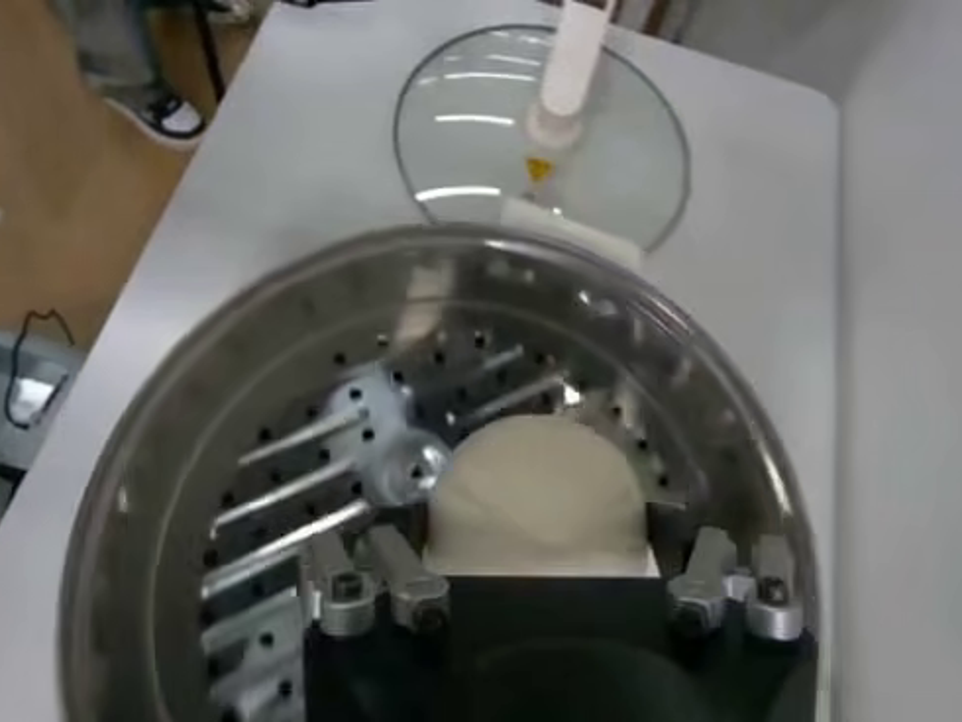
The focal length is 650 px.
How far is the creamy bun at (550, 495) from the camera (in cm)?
23.8
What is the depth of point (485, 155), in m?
0.602
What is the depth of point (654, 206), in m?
0.608
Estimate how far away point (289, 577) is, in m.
0.306
